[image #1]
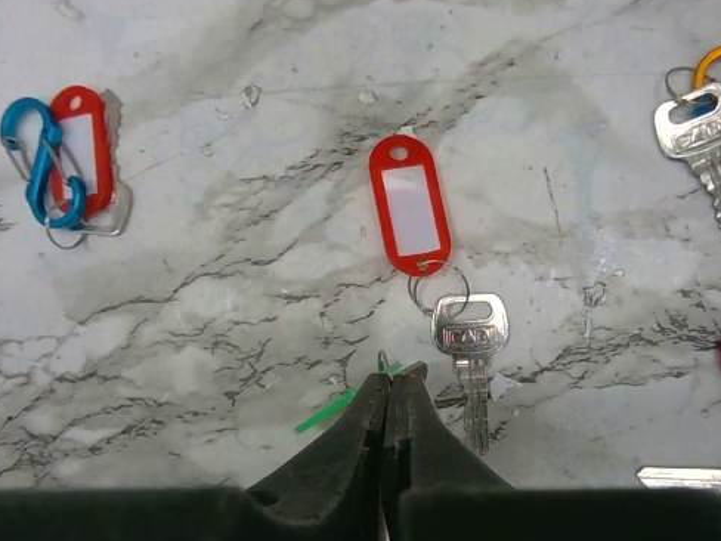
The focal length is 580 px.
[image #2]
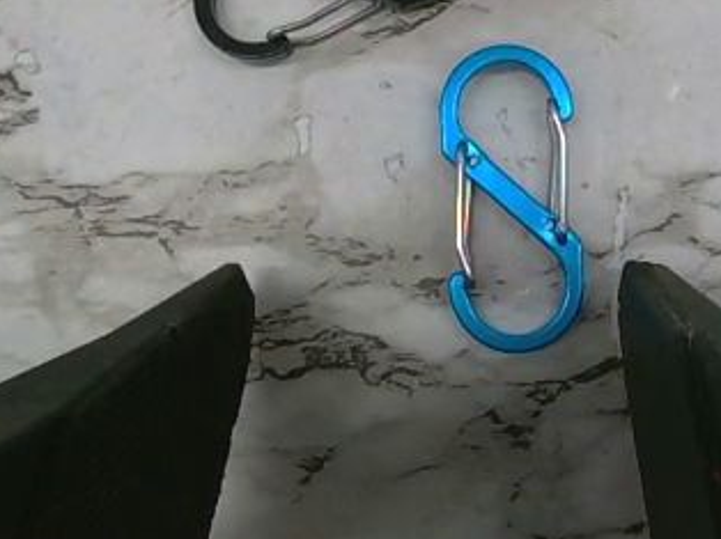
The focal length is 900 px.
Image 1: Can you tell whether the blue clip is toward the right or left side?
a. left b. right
a

